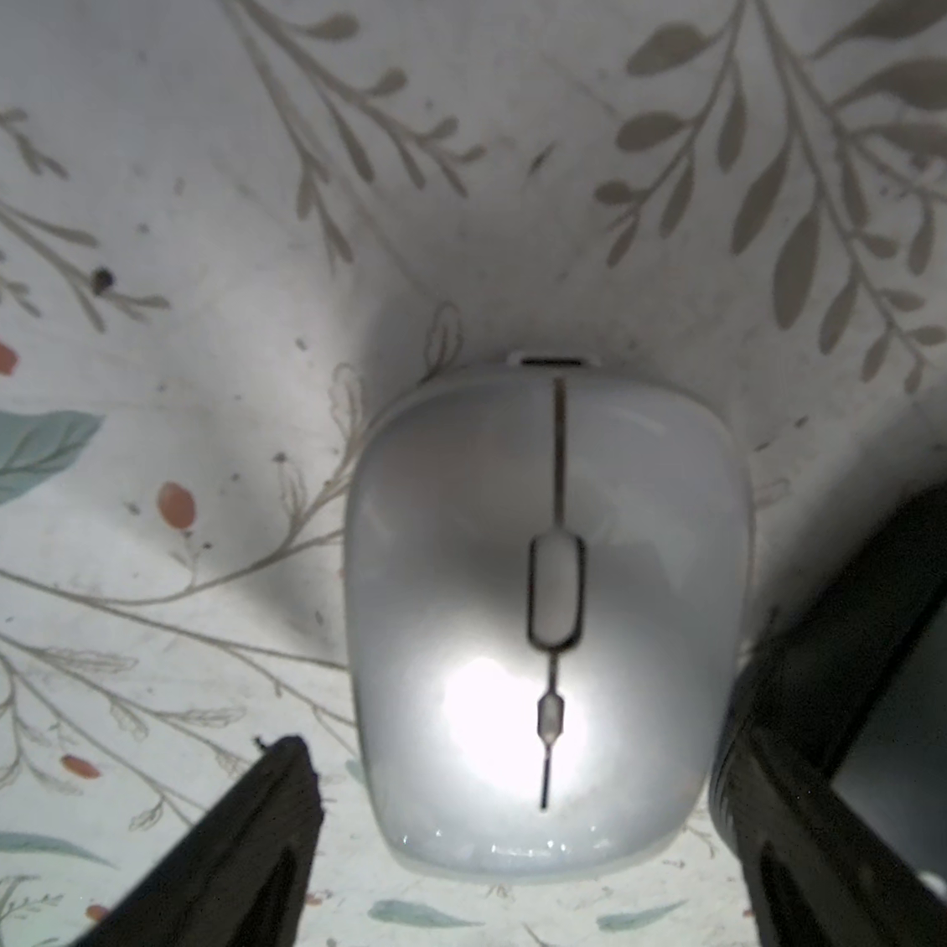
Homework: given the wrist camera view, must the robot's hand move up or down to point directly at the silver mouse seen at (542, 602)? Camera frame says up.
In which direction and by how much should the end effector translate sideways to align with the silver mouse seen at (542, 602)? It's 0.3 cm to the right.
